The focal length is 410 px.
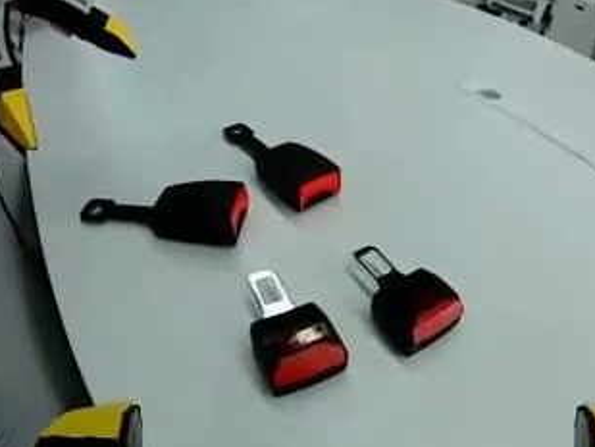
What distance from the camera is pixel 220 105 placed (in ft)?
1.724

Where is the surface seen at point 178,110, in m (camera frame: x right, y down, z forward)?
(-0.159, -0.149, 0.513)

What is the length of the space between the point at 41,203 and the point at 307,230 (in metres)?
0.283

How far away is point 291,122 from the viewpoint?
0.497 metres

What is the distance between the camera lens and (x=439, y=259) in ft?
1.107

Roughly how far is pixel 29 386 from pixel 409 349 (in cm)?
27.3

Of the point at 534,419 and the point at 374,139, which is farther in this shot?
the point at 374,139

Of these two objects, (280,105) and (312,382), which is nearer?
(312,382)

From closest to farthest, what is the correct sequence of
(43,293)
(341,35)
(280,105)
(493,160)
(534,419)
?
(534,419)
(43,293)
(493,160)
(280,105)
(341,35)

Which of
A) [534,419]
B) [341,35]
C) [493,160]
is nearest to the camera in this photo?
[534,419]

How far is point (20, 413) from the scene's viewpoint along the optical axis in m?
0.212

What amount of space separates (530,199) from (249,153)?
31.8 cm

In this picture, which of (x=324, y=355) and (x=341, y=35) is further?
(x=341, y=35)

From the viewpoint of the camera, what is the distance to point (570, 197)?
1.382 ft

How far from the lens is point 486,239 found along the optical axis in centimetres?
35.7

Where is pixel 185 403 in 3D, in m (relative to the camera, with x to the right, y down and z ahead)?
(-0.073, 0.113, 0.236)

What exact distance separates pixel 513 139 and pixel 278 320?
0.449 m

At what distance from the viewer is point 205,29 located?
78.1cm

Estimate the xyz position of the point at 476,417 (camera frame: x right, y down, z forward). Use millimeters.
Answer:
(116, 128, 230)

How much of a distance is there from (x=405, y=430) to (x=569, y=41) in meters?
3.303

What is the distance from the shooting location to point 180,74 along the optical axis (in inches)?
23.84

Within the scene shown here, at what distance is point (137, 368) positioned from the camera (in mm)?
252

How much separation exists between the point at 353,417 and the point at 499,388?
108 millimetres
